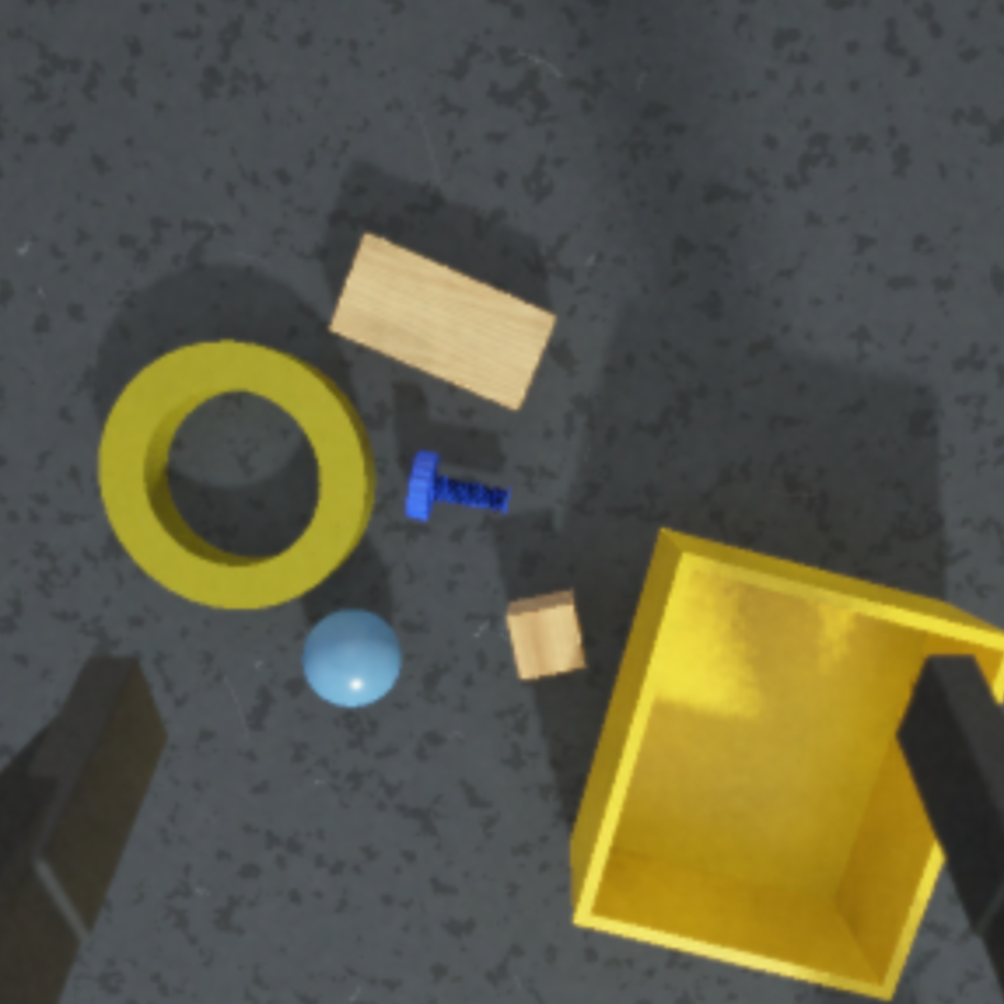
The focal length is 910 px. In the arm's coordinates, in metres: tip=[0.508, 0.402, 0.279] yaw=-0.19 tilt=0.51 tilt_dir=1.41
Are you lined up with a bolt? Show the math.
Bolt: at (449, 491)
Spot straight below the gripper: (546, 474)
Error right in the image ≈ -0.042 m
Error up in the image ≈ -0.006 m
Image right, in the arm's axes = (cos(yaw), sin(yaw)) = (cos(-0.19), sin(-0.19)) = (0.982, -0.189)
Image up, in the arm's axes = (-sin(yaw), cos(yaw)) = (0.189, 0.982)
Move = error right · image right + error up · image up = -0.042 · (0.982, -0.189) + (-0.006) · (0.189, 0.982) = (-0.042, 0.002) m
Target = tip + move = (0.508, 0.402) + (-0.042, 0.002) = (0.466, 0.404) m
Distance to move = √((-0.042)² + 0.002²) = 0.042 m
Lined up (within 0.02 m)? 0.042 ≥ 0.02, so no
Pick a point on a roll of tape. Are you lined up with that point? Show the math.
Roll of tape: at (148, 474)
Spot straight below the gripper: (546, 474)
Error right in the image ≈ -0.172 m
Error up in the image ≈ 0.001 m
Image right, in the arm's axes = (cos(yaw), sin(yaw)) = (cos(-0.19), sin(-0.19)) = (0.982, -0.189)
Image up, in the arm's axes = (-sin(yaw), cos(yaw)) = (0.189, 0.982)
Move = error right · image right + error up · image up = -0.172 · (0.982, -0.189) + 0.001 · (0.189, 0.982) = (-0.169, 0.033) m
Target = tip + move = (0.508, 0.402) + (-0.169, 0.033) = (0.339, 0.435) m
Distance to move = √((-0.169)² + 0.033²) = 0.172 m
Lined up (within 0.02 m)? 0.172 ≥ 0.02, so no
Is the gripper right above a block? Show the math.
Block: at (442, 320)
Spot straight below the gripper: (546, 474)
Error right in the image ≈ -0.043 m
Error up in the image ≈ 0.065 m
Image right, in the arm's axes = (cos(yaw), sin(yaw)) = (cos(-0.19), sin(-0.19)) = (0.982, -0.189)
Image up, in the arm's axes = (-sin(yaw), cos(yaw)) = (0.189, 0.982)
Move = error right · image right + error up · image up = -0.043 · (0.982, -0.189) + 0.065 · (0.189, 0.982) = (-0.030, 0.072) m
Target = tip + move = (0.508, 0.402) + (-0.030, 0.072) = (0.478, 0.474) m
Distance to move = √((-0.030)² + 0.072²) = 0.078 m
Lined up (within 0.02 m)? 0.078 ≥ 0.02, so no
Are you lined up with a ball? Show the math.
Ball: at (351, 659)
Spot straight below the gripper: (546, 474)
Error right in the image ≈ -0.082 m
Error up in the image ≈ -0.075 m
Image right, in the arm's axes = (cos(yaw), sin(yaw)) = (cos(-0.19), sin(-0.19)) = (0.982, -0.189)
Image up, in the arm's axes = (-sin(yaw), cos(yaw)) = (0.189, 0.982)
Move = error right · image right + error up · image up = -0.082 · (0.982, -0.189) + (-0.075) · (0.189, 0.982) = (-0.095, -0.058) m
Target = tip + move = (0.508, 0.402) + (-0.095, -0.058) = (0.413, 0.344) m
Distance to move = √((-0.095)² + (-0.058)²) = 0.111 m
Lined up (within 0.02 m)? 0.111 ≥ 0.02, so no
